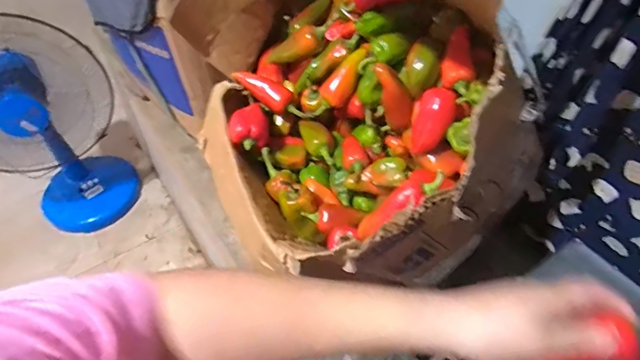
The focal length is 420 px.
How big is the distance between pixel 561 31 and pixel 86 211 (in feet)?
4.558

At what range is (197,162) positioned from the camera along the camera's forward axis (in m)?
0.807

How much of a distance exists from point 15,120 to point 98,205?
440 millimetres

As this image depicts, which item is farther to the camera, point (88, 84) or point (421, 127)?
point (88, 84)

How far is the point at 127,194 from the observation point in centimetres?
138.8

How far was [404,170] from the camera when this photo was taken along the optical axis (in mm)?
476

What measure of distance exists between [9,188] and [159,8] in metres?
1.270

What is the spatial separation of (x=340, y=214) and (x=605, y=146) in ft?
1.082

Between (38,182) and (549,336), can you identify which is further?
(38,182)

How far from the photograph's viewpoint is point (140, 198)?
4.664 ft

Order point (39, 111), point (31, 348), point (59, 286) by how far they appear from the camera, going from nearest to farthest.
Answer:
point (31, 348) < point (59, 286) < point (39, 111)

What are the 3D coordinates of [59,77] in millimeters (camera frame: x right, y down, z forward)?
(-686, -270, 1101)

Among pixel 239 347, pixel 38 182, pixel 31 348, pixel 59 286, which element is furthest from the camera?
pixel 38 182

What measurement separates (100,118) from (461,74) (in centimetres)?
107.3

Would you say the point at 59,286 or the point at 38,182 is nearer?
the point at 59,286

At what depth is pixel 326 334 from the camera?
32.5 centimetres

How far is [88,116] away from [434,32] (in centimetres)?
102.2

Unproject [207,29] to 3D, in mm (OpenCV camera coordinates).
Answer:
(-140, -187, 518)

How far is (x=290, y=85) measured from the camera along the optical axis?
23.06 inches

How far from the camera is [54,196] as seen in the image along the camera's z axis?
1.370 m

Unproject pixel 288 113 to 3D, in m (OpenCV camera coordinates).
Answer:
(-0.041, -0.088, 0.550)

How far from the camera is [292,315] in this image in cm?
31.9

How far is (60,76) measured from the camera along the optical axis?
1.102 metres
